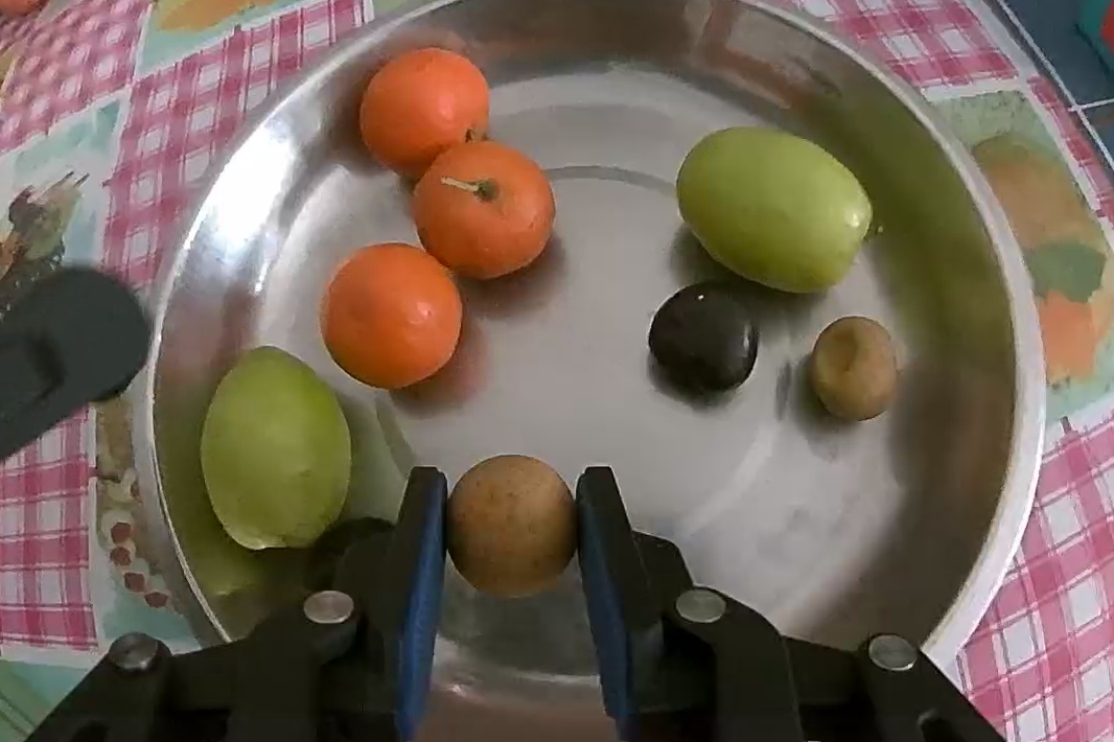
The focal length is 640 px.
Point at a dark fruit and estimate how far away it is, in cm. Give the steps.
Pixel: (701, 337)
Edges: (675, 295), (736, 386)
Apparent span = √((736 − 675)² + (386 − 295)²) = 110 px
Real span ≈ 2.6 cm
Distance = focal length × real span / apparent span = 640 × 2.6 / 110 = 15.1 cm
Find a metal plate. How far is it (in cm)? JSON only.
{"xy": [892, 520], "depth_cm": 13.1}
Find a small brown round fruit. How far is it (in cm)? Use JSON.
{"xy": [509, 507], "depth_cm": 10.6}
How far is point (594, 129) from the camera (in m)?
0.19
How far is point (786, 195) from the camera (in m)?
0.14
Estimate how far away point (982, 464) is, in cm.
11.5
